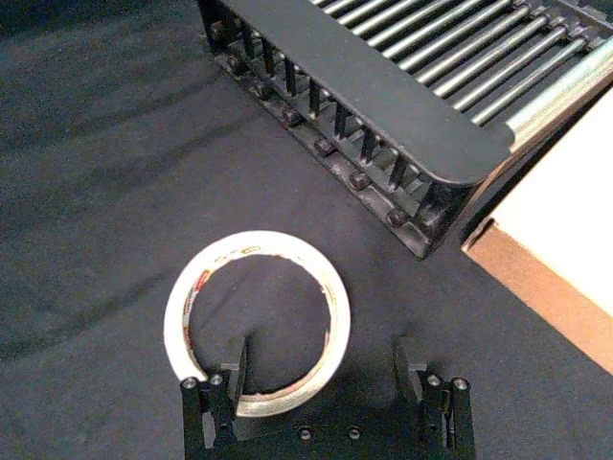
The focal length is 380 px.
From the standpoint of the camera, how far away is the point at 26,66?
0.291 m

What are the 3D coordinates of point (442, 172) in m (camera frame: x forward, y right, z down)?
(0.131, 0.046, -0.022)

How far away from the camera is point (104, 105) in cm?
27.1

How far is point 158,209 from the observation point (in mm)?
231

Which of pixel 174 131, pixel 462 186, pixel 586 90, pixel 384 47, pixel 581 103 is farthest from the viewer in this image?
pixel 384 47

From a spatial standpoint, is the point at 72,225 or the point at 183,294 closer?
the point at 183,294

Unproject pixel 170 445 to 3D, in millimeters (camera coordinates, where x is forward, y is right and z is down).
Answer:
(173, -65, 97)

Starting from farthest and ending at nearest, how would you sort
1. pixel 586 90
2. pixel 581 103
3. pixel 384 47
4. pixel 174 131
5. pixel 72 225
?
pixel 384 47 > pixel 174 131 > pixel 72 225 > pixel 581 103 > pixel 586 90

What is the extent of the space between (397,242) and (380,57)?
10.2 cm

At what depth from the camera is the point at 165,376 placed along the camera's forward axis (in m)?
0.187

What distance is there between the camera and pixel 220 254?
0.684ft

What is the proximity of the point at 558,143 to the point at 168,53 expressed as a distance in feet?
0.914

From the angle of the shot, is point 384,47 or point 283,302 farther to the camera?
point 384,47

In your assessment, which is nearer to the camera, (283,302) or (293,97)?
(283,302)

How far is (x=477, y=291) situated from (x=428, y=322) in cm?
3.3

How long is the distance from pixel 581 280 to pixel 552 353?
0.046 meters

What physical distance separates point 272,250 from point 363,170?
0.228 ft

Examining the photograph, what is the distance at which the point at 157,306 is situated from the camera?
8.02 inches

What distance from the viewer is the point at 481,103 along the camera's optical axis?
259 millimetres

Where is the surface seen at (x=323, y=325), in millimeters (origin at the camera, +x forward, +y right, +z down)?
(196, 7, 47)

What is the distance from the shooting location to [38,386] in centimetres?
18.6

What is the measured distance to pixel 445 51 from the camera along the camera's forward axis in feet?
0.921
